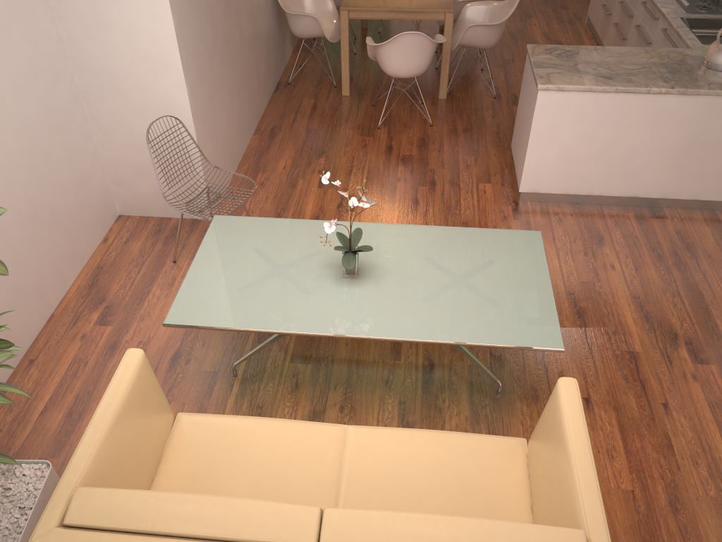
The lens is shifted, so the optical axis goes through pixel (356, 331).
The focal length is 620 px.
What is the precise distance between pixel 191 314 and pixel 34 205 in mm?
1394

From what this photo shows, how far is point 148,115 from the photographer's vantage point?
4.07m

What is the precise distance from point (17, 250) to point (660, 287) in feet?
12.7

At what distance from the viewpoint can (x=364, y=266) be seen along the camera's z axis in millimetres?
3252

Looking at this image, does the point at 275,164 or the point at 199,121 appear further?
the point at 275,164

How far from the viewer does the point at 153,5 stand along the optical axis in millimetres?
3598

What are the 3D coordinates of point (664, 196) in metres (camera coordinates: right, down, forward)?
(2.26, -0.99, 4.56)

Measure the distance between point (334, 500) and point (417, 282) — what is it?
4.00 ft

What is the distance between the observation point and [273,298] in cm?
307

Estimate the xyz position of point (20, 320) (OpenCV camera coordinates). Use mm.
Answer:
(-1911, -65, 3536)

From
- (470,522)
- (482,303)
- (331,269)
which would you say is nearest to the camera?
(470,522)

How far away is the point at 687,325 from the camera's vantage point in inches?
146

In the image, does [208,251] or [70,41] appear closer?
[208,251]

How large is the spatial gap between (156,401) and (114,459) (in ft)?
1.23

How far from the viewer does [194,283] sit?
10.4 feet

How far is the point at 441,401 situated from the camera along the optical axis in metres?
3.31

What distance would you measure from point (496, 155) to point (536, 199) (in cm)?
75

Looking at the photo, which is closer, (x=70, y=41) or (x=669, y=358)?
(x=669, y=358)

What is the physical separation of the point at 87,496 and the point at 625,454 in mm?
2430

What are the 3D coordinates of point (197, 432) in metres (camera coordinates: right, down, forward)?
(-0.68, 0.43, 2.66)

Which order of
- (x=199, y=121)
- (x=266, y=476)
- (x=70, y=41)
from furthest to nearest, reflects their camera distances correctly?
(x=199, y=121)
(x=70, y=41)
(x=266, y=476)

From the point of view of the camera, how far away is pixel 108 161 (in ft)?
14.3

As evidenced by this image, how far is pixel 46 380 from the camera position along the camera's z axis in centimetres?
345
